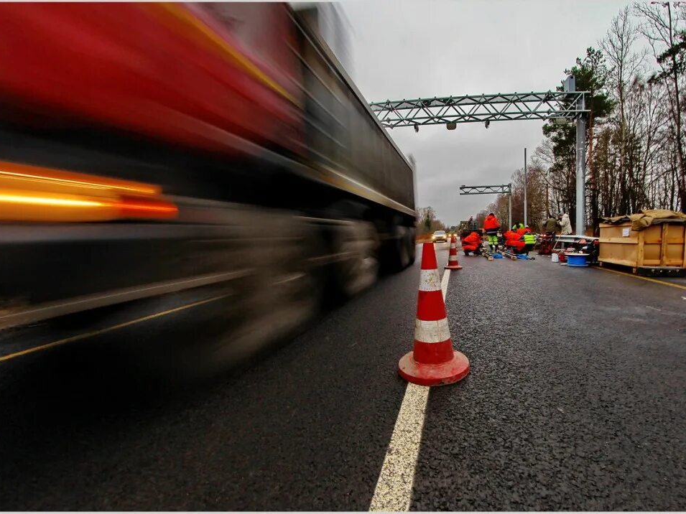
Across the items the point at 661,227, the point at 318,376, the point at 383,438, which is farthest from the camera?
the point at 661,227

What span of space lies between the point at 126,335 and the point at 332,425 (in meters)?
2.59

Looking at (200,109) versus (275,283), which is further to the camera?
(275,283)

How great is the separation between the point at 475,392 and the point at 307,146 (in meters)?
2.67

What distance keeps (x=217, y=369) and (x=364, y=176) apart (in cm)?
383

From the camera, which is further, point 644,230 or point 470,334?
point 644,230

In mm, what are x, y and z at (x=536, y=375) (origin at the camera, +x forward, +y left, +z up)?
(2407, -1442, -891)

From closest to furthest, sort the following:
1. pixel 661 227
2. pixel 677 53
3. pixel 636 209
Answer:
1. pixel 661 227
2. pixel 677 53
3. pixel 636 209

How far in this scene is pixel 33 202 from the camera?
1287mm

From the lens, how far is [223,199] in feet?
7.88

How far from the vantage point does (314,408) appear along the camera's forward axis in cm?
199

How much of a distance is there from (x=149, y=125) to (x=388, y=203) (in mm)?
5765

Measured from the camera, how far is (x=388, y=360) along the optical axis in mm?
2733

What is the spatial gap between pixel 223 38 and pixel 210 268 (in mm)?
1592

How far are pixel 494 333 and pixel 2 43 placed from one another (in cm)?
401

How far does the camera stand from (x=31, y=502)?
1294mm

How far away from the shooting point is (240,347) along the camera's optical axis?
2.69 meters

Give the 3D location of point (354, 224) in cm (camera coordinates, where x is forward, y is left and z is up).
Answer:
(509, -18, 52)

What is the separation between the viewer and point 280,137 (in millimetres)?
2796

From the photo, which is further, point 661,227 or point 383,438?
point 661,227

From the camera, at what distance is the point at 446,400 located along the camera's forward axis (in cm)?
209

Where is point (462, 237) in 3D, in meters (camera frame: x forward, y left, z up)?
(16.13, -5.99, 0.95)

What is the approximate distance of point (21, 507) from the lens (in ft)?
4.18
